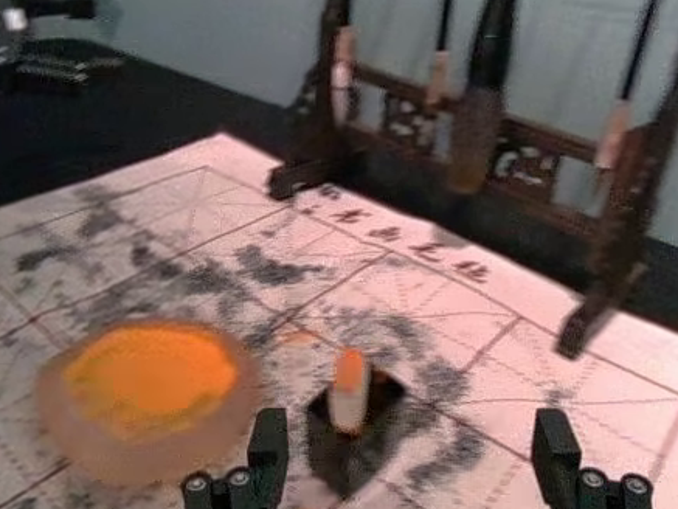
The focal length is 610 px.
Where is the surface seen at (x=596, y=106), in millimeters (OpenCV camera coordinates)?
(198, -114, 453)

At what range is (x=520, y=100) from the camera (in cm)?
49.1

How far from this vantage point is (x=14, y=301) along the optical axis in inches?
14.27

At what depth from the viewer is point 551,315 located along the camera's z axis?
36.9 centimetres

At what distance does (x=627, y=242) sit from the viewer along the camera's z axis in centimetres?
32.6

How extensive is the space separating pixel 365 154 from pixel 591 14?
0.697 ft

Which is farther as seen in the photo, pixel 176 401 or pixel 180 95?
pixel 180 95

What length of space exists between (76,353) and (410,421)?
166 mm

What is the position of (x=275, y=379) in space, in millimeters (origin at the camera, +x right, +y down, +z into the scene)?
(-32, 64, 319)

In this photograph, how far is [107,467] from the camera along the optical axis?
255 millimetres

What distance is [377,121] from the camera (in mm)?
573

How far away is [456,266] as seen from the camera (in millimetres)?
409

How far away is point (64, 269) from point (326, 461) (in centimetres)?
23.0

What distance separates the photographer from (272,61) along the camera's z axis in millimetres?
655

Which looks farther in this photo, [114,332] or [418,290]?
[418,290]

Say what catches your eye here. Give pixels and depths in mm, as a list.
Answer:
- dark holder [352,455]: 238 mm

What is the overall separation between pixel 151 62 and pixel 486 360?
24.67 inches

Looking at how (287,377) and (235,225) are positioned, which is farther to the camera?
(235,225)
